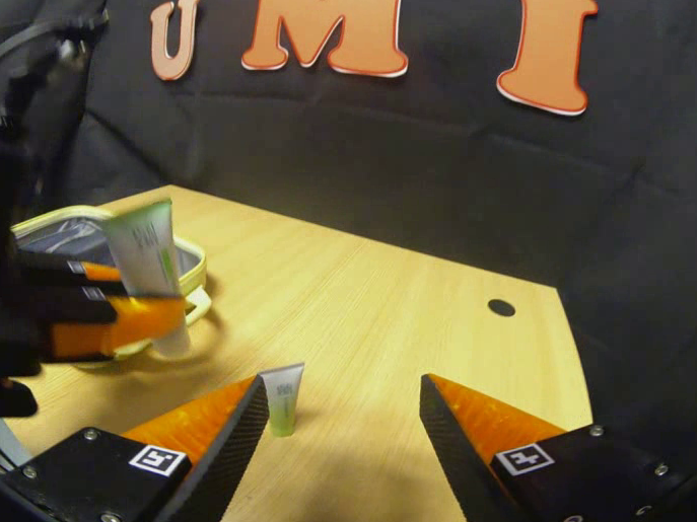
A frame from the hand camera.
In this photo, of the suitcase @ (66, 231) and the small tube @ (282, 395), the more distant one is the suitcase.
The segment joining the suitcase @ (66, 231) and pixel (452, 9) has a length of 85.5 centimetres.
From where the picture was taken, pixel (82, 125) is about 79.3 centimetres away.
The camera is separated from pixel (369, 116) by 53.2 centimetres.
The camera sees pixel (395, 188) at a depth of 60.0 centimetres.
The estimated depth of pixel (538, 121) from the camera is 41.9 centimetres.
